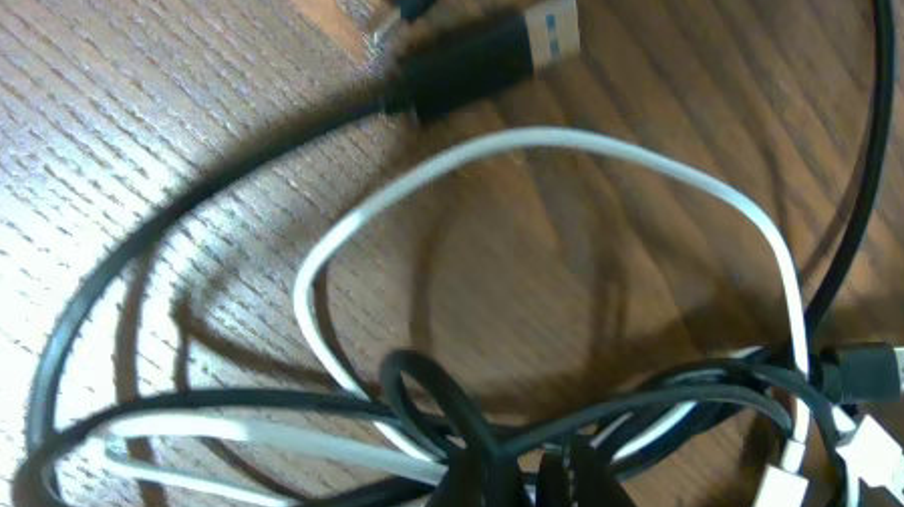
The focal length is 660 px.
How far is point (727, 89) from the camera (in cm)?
15.7
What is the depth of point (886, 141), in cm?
17.2
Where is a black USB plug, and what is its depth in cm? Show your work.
Location: (488, 55)
Edges: (388, 96), (577, 20)
Apparent size = √((577 − 388)² + (96 − 20)²) = 204 px
True size ≈ 4.5 cm
Distance from the camera = focal length × true size / apparent size = 660 × 4.5 / 204 = 14.6 cm
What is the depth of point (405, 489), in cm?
15.3
